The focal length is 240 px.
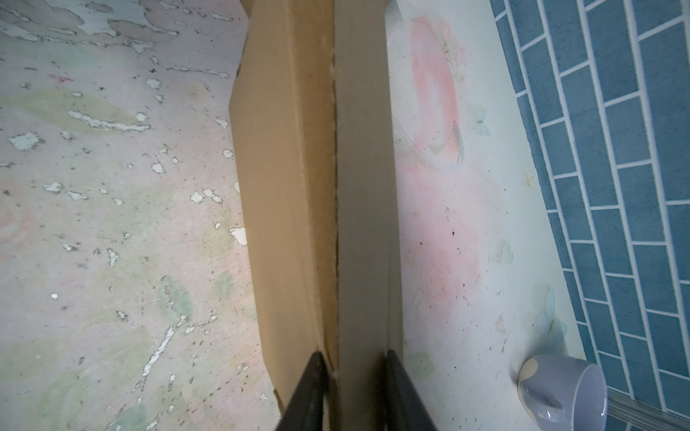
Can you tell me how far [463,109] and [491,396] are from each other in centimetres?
39.4

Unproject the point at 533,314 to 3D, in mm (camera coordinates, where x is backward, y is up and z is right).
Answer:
(-421, -144, 316)

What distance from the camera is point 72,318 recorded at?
0.153 m

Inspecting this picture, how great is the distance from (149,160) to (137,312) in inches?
3.96

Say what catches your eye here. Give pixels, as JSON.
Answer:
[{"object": "brown cardboard box", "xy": [284, 187]}]

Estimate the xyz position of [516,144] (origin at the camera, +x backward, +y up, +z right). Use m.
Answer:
(-0.412, 0.129, 0.280)

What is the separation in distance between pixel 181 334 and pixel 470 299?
33.6cm

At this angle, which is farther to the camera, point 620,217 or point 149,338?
point 620,217

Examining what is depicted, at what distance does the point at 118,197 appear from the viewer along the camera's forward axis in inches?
6.54

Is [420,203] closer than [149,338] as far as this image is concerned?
No

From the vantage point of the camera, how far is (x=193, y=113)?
189 millimetres

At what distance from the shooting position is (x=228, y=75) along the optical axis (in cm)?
20.2

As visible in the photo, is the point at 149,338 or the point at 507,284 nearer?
the point at 149,338

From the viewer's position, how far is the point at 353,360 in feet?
0.262

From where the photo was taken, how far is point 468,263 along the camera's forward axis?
34.2 centimetres

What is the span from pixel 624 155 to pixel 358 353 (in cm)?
52.3

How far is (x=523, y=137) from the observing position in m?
0.422

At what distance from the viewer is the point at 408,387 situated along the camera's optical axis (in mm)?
72
